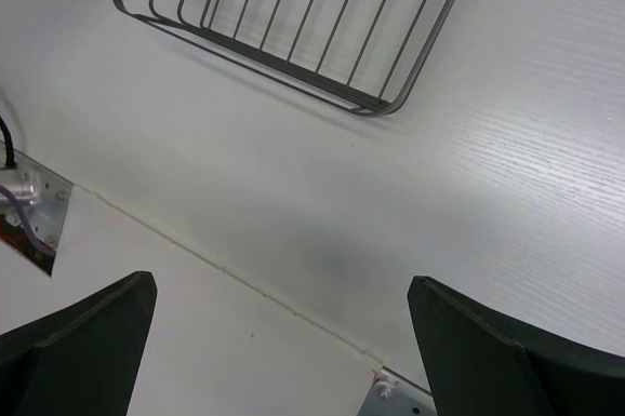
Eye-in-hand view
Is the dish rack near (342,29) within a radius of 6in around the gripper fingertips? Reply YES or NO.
NO
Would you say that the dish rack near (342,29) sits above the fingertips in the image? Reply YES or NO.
YES
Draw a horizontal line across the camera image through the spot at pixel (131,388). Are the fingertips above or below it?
above
